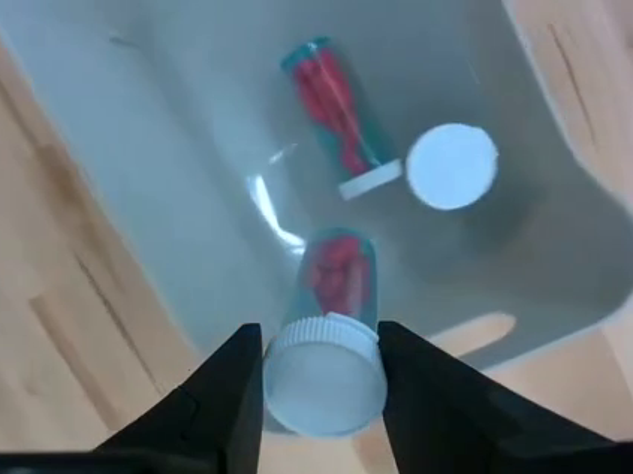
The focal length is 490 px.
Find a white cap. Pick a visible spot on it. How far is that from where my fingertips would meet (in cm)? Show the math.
Where the fingertips would meet: at (330, 349), depth ~ 10.9 cm
White cap: at (323, 374), depth ~ 9.2 cm
Forward = object depth - fingertip depth = 9.2 - 10.9 = -1.7 cm
Right of the fingertips ~ -0.3 cm
Down from the fingertips ~ 0.2 cm
Straight-line distance = sqrt(forward**2 + right**2 + down**2) = sqrt((-1.7)**2 + (-0.3)**2 + 0.2**2) = 1.7 cm
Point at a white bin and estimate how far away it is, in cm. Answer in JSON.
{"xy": [163, 91], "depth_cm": 22.6}
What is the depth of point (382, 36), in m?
0.20
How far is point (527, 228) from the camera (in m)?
0.19
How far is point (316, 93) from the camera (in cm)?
19.7
